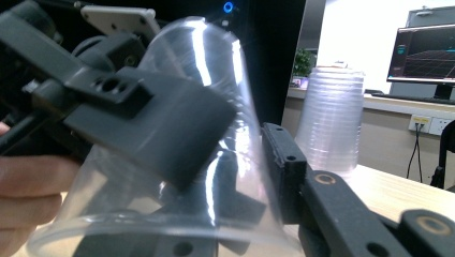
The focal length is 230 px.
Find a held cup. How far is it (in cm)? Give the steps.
Pixel: (328, 123)
Edges: (303, 109), (360, 122)
Size in the image = sqrt((360 - 303)**2 + (122 - 109)**2) = 58 px
Real size ~ 5.2 cm
Depth = focal length * real size / size in the image = 230 * 5.2 / 58 = 20.6 cm
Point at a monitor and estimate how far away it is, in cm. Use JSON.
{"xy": [424, 53], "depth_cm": 147.9}
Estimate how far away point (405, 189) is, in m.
0.395
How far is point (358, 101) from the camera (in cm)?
20.9
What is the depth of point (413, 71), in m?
1.526
